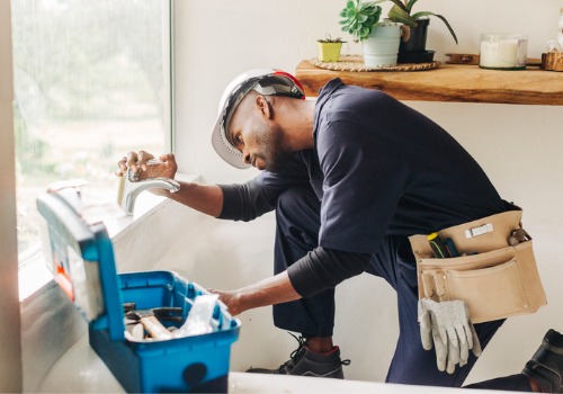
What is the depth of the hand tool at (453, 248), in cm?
174.7
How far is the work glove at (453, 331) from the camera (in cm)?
169.2
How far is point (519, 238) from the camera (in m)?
1.758
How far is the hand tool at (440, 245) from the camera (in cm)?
174.3
